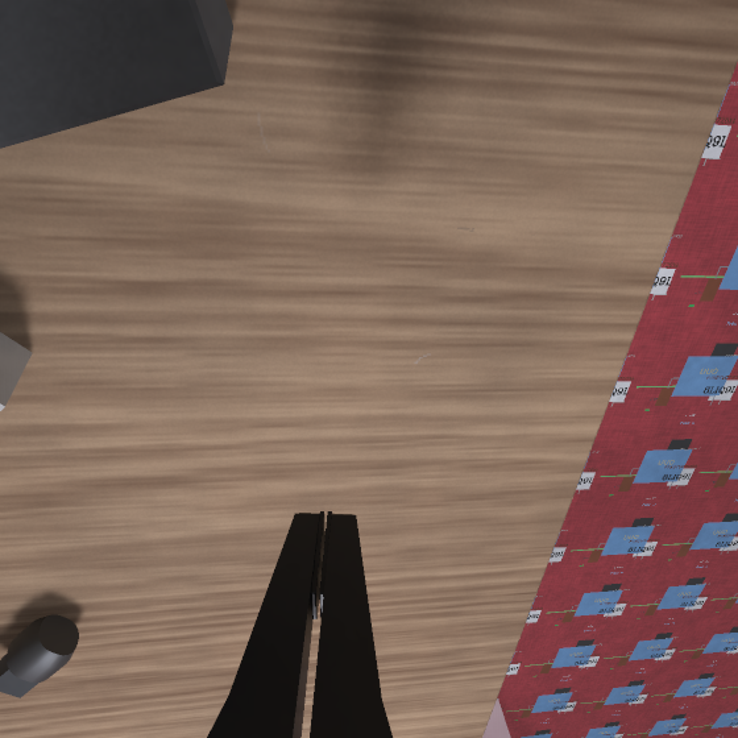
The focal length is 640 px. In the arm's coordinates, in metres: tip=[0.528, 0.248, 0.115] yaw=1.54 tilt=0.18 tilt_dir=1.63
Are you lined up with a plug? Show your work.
Plug: pixel (37, 654)
Spot straight below the gripper: (304, 349)
Error right in the image ≈ -0.105 m
Error up in the image ≈ -0.115 m
Image right, in the arm's axes = (cos(yaw), sin(yaw)) = (cos(1.54), sin(1.54)) = (0.031, 1.000)
Image up, in the arm's axes = (-sin(yaw), cos(yaw)) = (-1.000, 0.031)
Move = error right * image right + error up * image up = -0.105 * (0.031, 1.000) + (-0.115) * (-1.000, 0.031) = (0.112, -0.109) m
New position = tip + move = (0.528, 0.248) + (0.112, -0.109) = (0.640, 0.139) m
Distance to move = sqrt(0.112^2 + (-0.109)^2) = 0.156 m
Lined up (within 0.02 m)? 0.156 >= 0.02, so no
